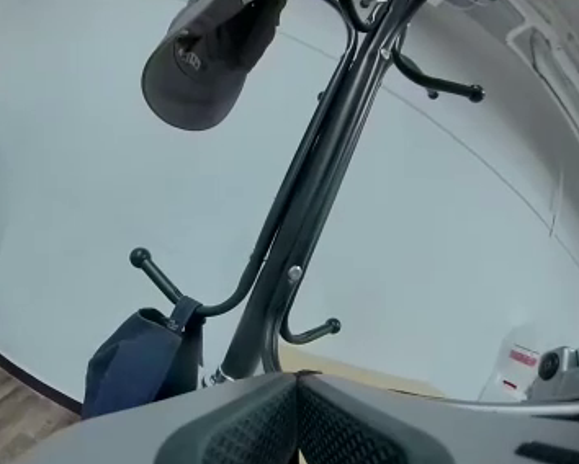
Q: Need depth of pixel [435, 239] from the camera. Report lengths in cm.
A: approx. 127.1 cm
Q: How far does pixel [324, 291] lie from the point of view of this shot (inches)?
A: approx. 44.3 in
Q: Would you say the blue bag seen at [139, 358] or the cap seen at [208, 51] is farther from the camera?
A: the cap
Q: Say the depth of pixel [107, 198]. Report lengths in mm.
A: approx. 945 mm
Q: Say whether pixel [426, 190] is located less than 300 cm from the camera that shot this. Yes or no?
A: yes
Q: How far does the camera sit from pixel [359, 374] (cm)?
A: approx. 111.7 cm
